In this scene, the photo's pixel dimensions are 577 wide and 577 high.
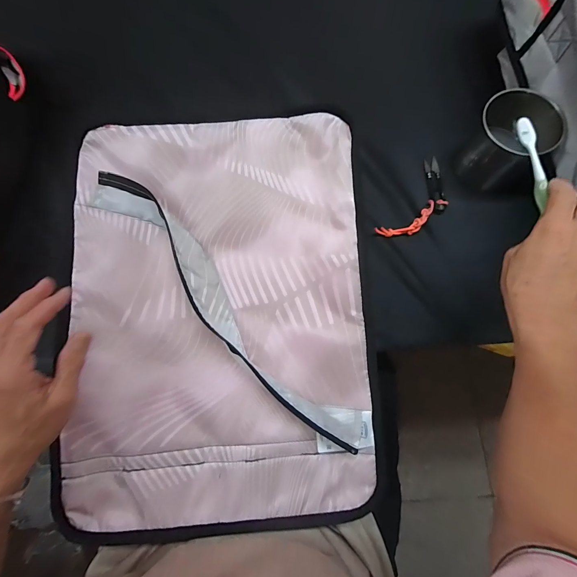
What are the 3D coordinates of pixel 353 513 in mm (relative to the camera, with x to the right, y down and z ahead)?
(75, 262, 357)

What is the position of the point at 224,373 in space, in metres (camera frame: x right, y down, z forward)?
(-0.080, 0.106, 0.384)

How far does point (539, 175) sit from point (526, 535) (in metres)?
0.355

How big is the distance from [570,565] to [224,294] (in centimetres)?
40.3

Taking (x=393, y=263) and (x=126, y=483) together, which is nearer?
(x=126, y=483)

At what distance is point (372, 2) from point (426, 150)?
354mm

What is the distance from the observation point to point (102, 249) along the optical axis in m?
0.373

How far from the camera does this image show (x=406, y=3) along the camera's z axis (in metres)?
0.594

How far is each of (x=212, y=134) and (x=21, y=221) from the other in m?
0.340

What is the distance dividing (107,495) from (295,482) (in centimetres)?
21.0

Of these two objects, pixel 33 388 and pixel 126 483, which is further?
pixel 126 483

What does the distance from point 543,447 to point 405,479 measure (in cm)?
97.9

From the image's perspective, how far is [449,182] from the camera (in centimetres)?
48.2

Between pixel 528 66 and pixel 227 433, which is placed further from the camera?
pixel 528 66

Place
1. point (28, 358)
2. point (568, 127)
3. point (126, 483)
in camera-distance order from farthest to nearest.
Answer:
point (568, 127) → point (126, 483) → point (28, 358)

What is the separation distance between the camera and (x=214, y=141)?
0.395m

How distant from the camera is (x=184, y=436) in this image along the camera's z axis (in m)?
0.361

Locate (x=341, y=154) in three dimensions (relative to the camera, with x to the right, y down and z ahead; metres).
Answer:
(0.066, -0.166, 0.379)

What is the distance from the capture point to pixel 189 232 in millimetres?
403

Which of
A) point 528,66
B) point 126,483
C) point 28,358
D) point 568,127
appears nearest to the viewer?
point 28,358

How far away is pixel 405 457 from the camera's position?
3.588 feet

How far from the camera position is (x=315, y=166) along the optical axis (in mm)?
398

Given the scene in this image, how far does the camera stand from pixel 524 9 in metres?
0.428
